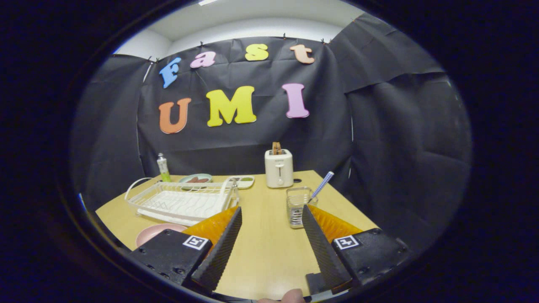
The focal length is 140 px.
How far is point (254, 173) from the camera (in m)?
0.95
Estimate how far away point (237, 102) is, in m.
0.86
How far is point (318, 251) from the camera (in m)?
0.07
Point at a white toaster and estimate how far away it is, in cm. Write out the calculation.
Position in the image: (279, 168)
Opposite edges: (265, 169), (292, 167)
Span in the image = √((292 − 265)² + (169 − 167)²) = 27 px
Actual span ≈ 12.2 cm
Depth = focal length × actual span ÷ span in the image = 140 × 12.2 ÷ 27 = 63.3 cm
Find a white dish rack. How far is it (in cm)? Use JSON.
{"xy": [180, 203], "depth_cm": 40.8}
